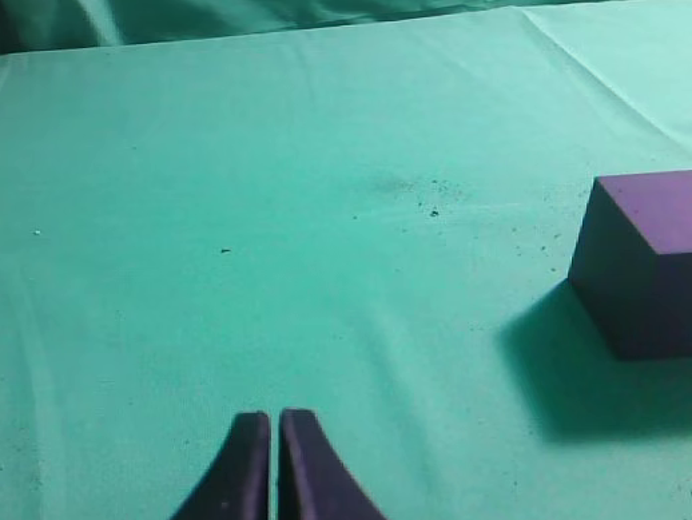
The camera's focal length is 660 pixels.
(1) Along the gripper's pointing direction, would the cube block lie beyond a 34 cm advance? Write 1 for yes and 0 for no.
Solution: 0
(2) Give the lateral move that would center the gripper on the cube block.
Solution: Right by 15.3 cm
